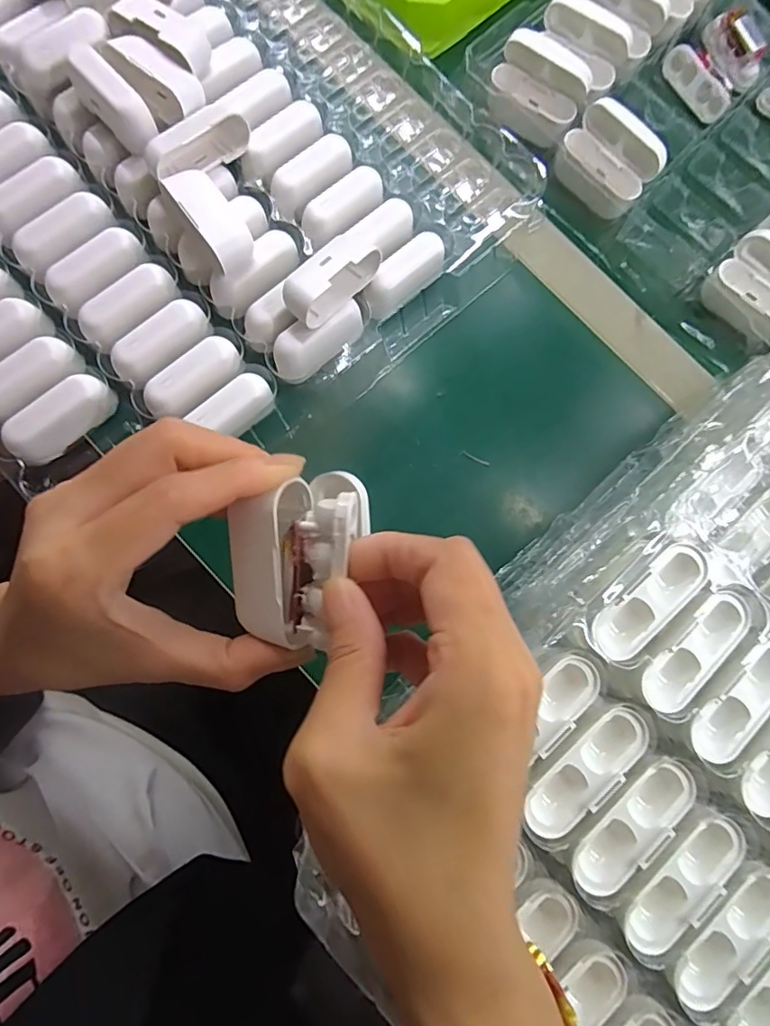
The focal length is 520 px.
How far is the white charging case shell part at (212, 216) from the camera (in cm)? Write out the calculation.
Opposite edges: (186, 170), (237, 274)
True size ≈ 6.9 cm
Apparent size = √((237 − 186)² + (274 − 170)²) = 116 px
Distance from the camera = focal length × true size ÷ apparent size = 520 × 6.9 ÷ 116 = 30.9 cm
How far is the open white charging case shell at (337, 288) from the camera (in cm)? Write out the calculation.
Opposite edges: (292, 314), (372, 244)
True size ≈ 6.3 cm
Apparent size = √((372 − 292)² + (314 − 244)²) = 106 px
Distance from the camera = focal length × true size ÷ apparent size = 520 × 6.3 ÷ 106 = 30.9 cm
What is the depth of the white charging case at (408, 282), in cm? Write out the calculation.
Opposite edges: (366, 305), (443, 243)
True size ≈ 6.5 cm
Apparent size = √((443 − 366)² + (305 − 243)²) = 99 px
Distance from the camera = focal length × true size ÷ apparent size = 520 × 6.5 ÷ 99 = 34.1 cm
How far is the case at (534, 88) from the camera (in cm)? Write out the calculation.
Opposite edges: (561, 44), (508, 130)
True size ≈ 7.0 cm
Apparent size = √((561 − 508)² + (130 − 44)²) = 101 px
Distance from the camera = focal length × true size ÷ apparent size = 520 × 7.0 ÷ 101 = 36.0 cm
